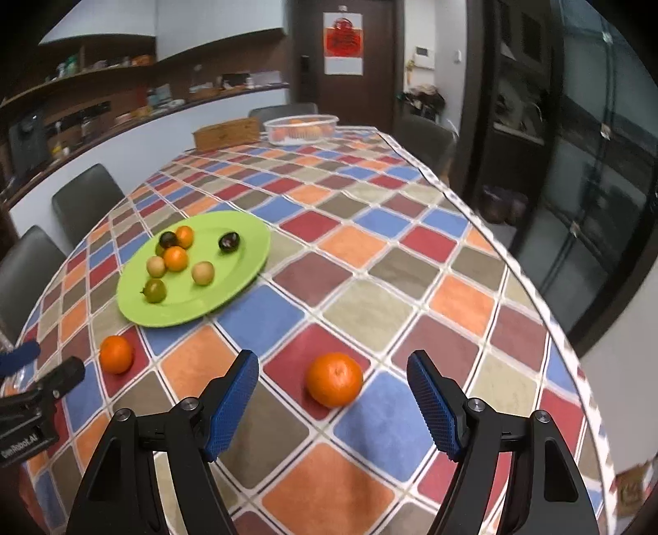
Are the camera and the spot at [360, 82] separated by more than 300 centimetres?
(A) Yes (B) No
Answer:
(B) No
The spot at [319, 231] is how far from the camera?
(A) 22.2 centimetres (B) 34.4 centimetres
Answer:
(B) 34.4 centimetres
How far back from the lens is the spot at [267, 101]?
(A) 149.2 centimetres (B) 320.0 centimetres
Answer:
(A) 149.2 centimetres
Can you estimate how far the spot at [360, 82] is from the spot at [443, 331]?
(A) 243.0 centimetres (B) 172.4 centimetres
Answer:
(A) 243.0 centimetres
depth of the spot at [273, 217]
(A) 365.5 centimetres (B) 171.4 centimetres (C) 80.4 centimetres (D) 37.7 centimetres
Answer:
(D) 37.7 centimetres
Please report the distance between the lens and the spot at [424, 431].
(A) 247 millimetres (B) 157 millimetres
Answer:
(B) 157 millimetres
